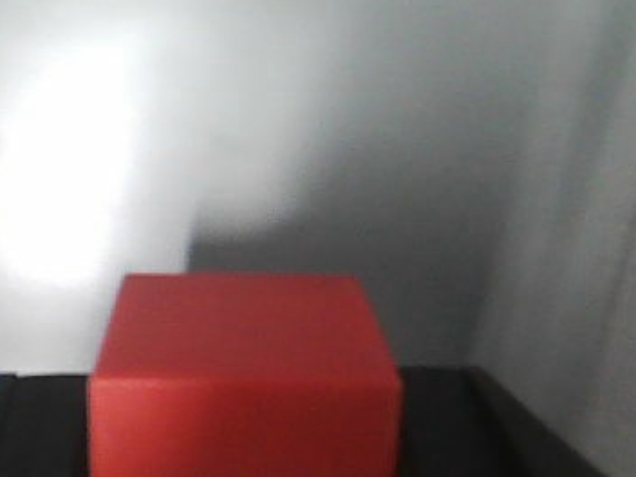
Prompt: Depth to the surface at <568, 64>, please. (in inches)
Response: The camera is 7.2 in from the surface at <568, 64>.

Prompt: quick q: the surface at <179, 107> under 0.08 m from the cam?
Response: no

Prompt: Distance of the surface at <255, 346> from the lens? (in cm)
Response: Somewhere near 10.8 cm.

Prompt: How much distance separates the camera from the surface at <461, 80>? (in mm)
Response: Looks like 182 mm.

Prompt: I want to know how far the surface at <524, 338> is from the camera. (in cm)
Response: That's 18.7 cm.

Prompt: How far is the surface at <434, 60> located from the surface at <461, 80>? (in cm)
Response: Looks like 0.7 cm.

